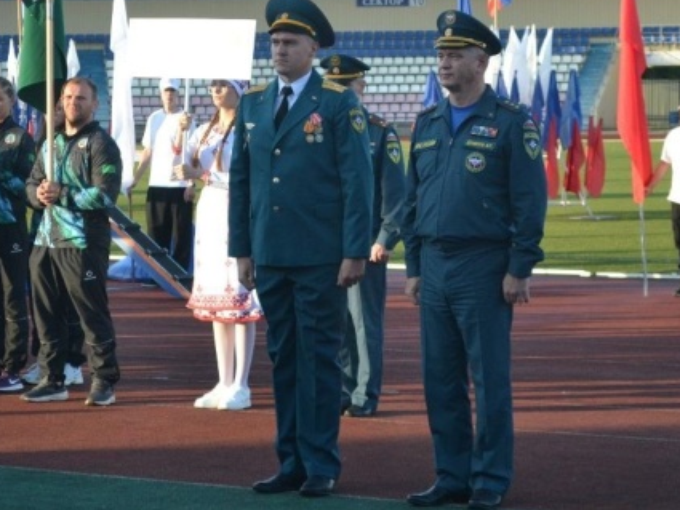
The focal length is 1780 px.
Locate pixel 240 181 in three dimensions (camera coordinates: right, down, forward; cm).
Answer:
(-43, -32, 770)

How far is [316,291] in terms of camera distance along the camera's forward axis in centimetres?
745

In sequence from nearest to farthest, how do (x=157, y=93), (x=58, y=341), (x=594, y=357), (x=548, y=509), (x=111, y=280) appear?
1. (x=548, y=509)
2. (x=58, y=341)
3. (x=594, y=357)
4. (x=111, y=280)
5. (x=157, y=93)

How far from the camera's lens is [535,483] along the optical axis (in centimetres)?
768

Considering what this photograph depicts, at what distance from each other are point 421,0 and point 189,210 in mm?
42033

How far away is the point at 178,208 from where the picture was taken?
667 inches

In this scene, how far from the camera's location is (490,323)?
281 inches

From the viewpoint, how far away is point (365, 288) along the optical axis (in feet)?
32.2

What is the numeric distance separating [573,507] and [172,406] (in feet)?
11.2

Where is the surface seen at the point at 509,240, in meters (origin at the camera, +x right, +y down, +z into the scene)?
(0.68, -0.06, 7.16)

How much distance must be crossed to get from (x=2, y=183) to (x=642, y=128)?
8361 millimetres

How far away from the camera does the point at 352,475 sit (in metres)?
7.92

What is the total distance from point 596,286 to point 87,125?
8534 millimetres

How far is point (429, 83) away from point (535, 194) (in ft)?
61.2

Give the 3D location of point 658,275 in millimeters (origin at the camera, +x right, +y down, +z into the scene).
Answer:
(3264, 213, 18337)

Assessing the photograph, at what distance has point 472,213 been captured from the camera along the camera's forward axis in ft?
23.3

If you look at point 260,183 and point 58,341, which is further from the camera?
point 58,341

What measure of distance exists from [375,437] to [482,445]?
72.7 inches

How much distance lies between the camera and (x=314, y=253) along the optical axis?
24.3 ft

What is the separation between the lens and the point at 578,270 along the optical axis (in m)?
19.0

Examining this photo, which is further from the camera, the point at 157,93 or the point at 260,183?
the point at 157,93

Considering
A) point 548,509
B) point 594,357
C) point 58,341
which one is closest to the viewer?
point 548,509

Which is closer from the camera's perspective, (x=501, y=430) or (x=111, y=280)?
(x=501, y=430)
